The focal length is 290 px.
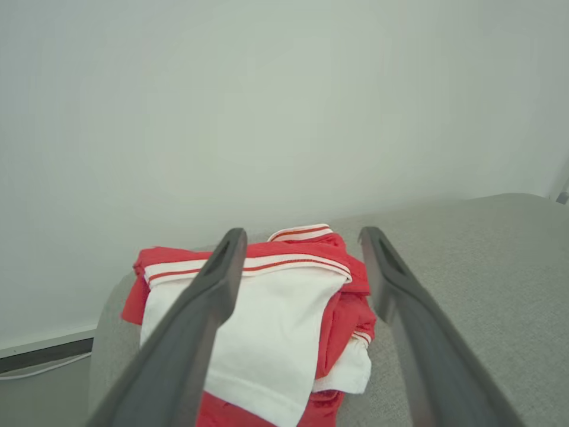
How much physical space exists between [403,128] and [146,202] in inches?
21.91

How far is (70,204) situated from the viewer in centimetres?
46.7

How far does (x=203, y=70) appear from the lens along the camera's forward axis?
0.440m

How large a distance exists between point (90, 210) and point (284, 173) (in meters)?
0.347

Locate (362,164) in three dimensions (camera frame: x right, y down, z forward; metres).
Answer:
(0.178, -0.111, 0.664)

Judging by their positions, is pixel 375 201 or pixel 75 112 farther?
pixel 375 201

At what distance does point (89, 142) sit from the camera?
0.431m

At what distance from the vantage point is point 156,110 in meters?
0.445

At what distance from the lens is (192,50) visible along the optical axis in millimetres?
419

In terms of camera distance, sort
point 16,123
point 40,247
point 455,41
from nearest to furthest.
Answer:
point 16,123, point 40,247, point 455,41

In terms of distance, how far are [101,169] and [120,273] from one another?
8.59 inches

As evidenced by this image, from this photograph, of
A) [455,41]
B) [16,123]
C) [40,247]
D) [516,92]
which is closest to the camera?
[16,123]

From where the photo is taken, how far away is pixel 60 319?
1.843ft

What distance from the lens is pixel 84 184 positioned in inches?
18.08

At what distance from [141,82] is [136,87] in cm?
1.1

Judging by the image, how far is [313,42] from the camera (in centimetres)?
47.6

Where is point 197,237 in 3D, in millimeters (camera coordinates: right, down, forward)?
(-174, 48, 593)

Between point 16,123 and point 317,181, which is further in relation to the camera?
point 317,181

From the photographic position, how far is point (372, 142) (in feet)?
2.102

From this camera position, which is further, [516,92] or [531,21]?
[516,92]

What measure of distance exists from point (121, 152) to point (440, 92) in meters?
0.653

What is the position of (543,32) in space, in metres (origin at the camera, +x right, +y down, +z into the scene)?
(0.573, -0.400, 0.607)

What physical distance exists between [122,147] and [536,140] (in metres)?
0.954
